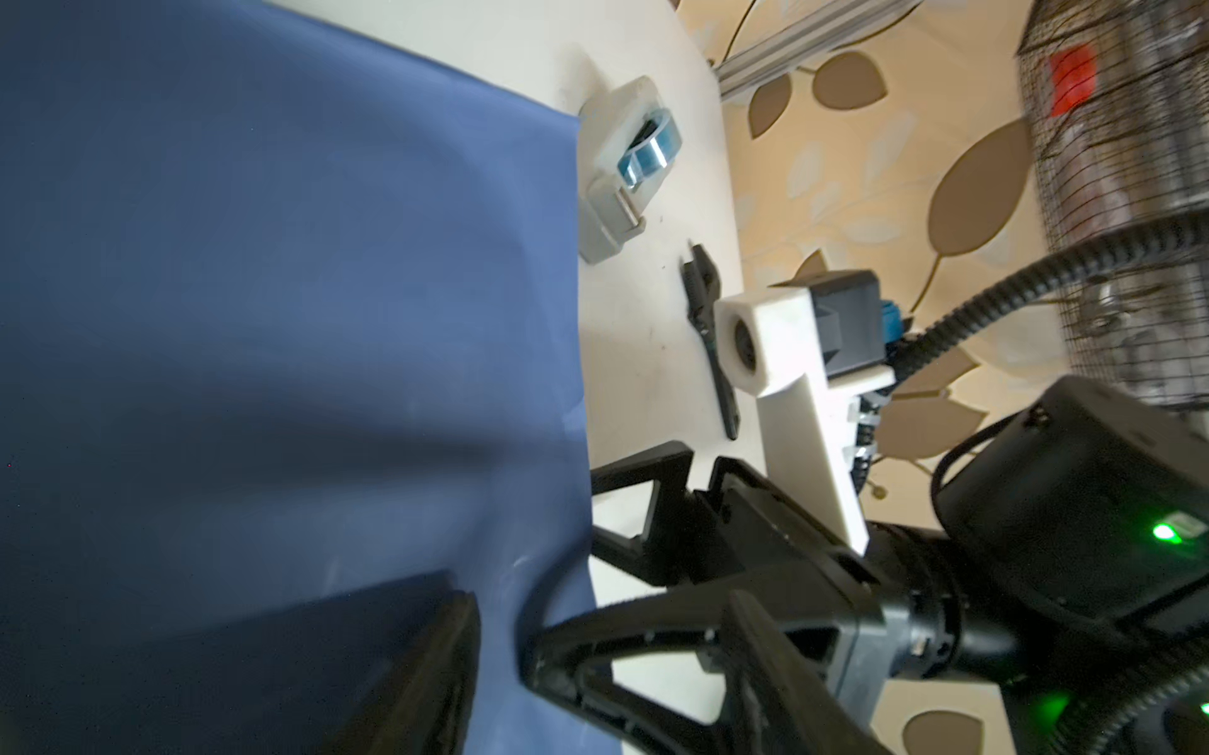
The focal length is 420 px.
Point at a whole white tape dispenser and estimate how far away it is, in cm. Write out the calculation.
Location: (627, 124)
Edges: (627, 83), (630, 237)
Size in pixels = √((630 - 627)² + (237 - 83)²) = 154 px
Physical size ≈ 10.2 cm
Distance from the camera = focal length · physical size / size in pixels = 420 · 10.2 / 154 = 27.8 cm
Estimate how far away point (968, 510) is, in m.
0.159
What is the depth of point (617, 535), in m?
0.201
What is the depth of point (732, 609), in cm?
8.8
